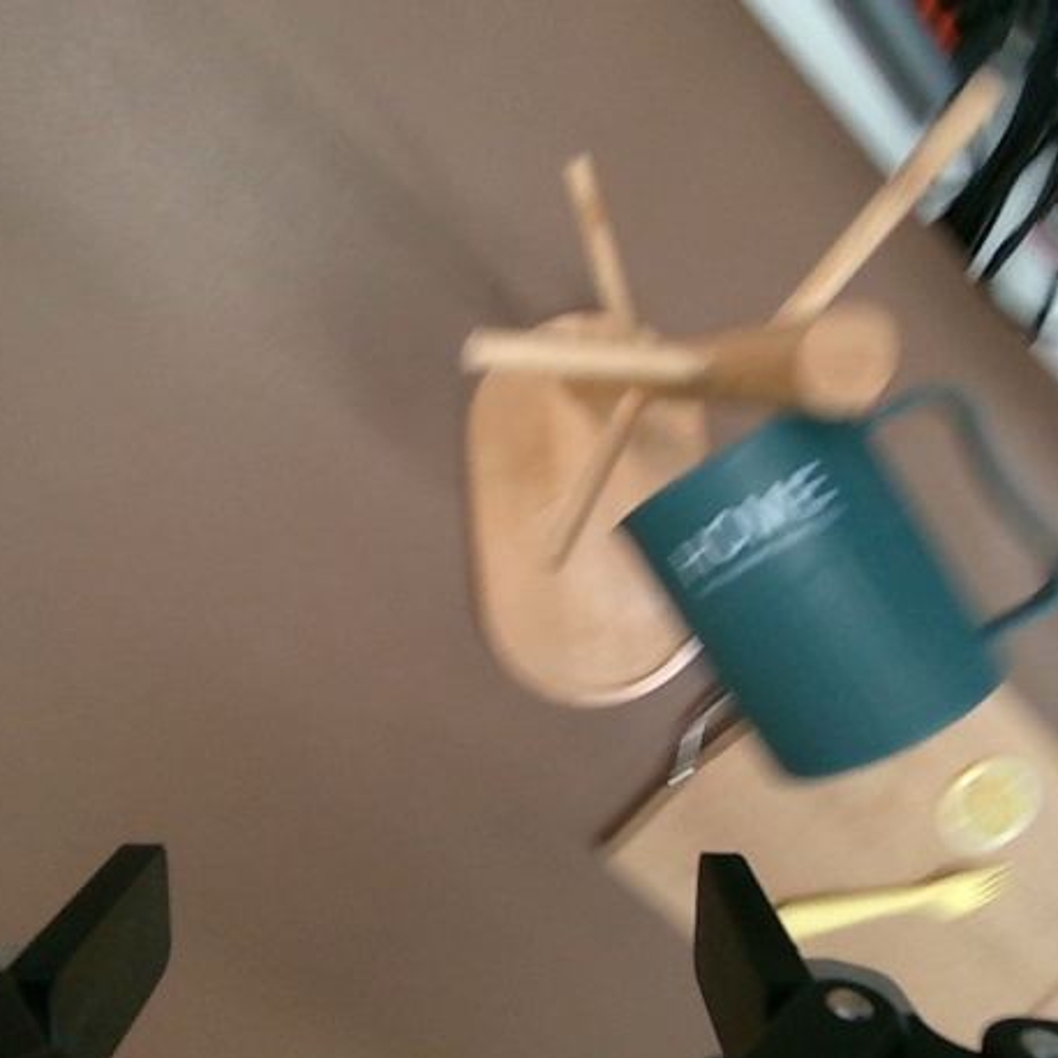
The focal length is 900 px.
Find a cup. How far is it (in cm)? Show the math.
Position in the image: (830, 606)
Edges: (772, 424), (958, 719)
Apparent size = sqrt((958 - 772)^2 + (719 - 424)^2) = 349 px
Real size ≈ 9.6 cm
Distance = focal length * real size / apparent size = 900 * 9.6 / 349 = 24.8 cm
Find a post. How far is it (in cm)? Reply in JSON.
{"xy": [795, 361], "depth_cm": 22.4}
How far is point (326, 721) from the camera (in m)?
0.51
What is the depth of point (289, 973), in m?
0.54
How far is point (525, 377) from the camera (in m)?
0.48
